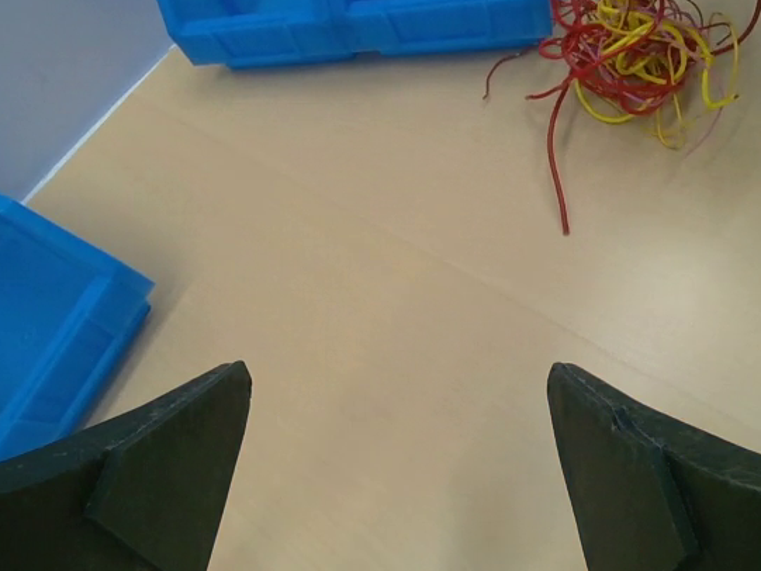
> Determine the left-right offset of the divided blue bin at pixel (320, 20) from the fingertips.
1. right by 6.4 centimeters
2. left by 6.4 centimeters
2. left by 6.4 centimeters
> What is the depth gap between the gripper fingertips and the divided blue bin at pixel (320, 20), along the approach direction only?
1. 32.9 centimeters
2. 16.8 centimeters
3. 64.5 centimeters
1. 32.9 centimeters
